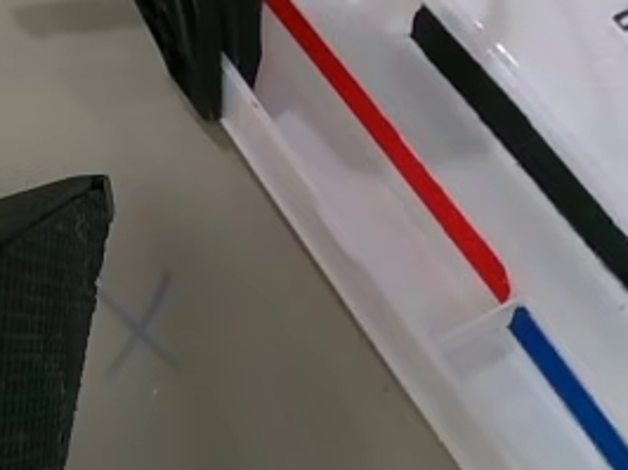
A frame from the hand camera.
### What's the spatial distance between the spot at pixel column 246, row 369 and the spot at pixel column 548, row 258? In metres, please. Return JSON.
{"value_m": 0.11}

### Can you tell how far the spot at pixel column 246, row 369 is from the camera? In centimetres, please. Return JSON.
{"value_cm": 23}

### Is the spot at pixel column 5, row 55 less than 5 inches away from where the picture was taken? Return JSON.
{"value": false}

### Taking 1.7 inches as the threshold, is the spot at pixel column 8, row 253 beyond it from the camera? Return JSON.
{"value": true}

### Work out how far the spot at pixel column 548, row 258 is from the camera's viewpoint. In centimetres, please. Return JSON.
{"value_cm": 29}

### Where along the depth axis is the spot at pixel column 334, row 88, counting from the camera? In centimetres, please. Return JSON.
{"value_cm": 30}

